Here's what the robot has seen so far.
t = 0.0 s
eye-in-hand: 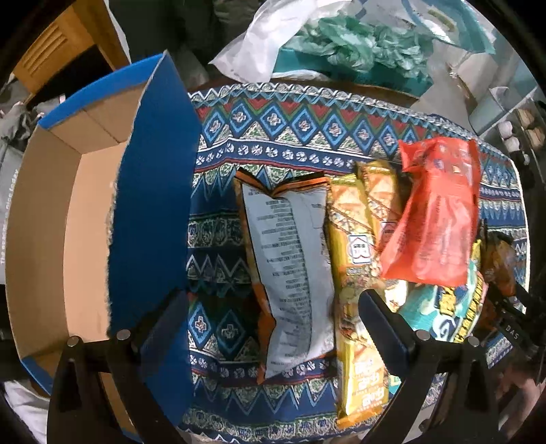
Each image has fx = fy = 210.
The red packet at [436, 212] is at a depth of 5.0 inches.
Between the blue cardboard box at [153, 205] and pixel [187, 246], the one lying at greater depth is pixel [187, 246].
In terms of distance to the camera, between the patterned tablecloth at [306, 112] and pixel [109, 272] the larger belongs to the patterned tablecloth at [306, 112].
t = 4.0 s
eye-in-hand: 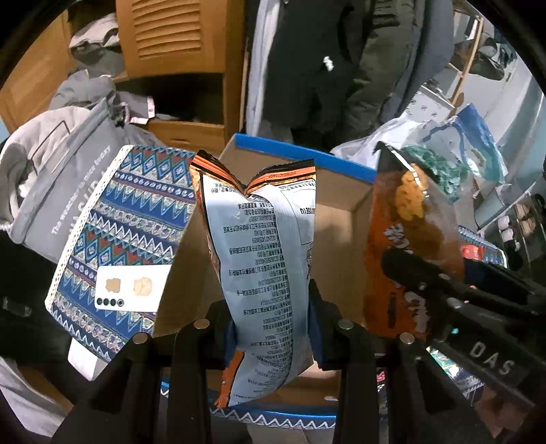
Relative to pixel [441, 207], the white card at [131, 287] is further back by 7.1 inches.
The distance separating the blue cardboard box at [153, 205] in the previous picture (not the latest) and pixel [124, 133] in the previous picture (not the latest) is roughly 6.3 inches.
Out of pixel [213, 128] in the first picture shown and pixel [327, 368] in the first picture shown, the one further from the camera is pixel [213, 128] in the first picture shown.
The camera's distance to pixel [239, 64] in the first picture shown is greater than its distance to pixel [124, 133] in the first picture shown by 3.5 inches.
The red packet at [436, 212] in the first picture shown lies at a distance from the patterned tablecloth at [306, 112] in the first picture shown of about 6.6 inches.
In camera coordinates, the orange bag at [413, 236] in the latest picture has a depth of 3.8 inches.
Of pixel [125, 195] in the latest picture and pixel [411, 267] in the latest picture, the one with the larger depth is pixel [125, 195] in the latest picture.
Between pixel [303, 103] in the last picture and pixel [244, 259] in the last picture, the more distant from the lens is pixel [303, 103] in the last picture.
